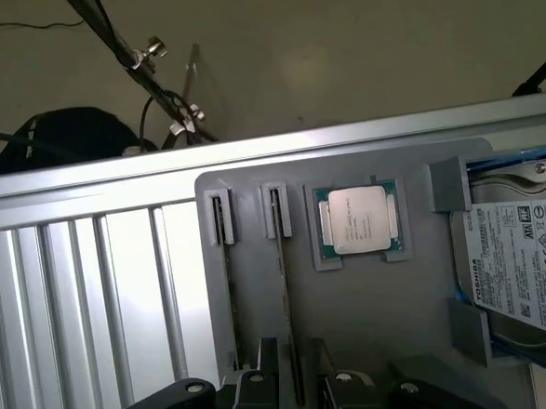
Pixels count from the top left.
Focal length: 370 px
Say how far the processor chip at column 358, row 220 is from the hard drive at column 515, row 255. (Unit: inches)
3.4
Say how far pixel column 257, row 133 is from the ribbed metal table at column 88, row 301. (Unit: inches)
36.0
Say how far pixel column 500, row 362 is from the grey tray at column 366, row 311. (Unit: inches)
3.2
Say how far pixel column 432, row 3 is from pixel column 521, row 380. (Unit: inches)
48.8
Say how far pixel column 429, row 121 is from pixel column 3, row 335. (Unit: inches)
13.2
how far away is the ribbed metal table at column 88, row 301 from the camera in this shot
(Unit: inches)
9.8
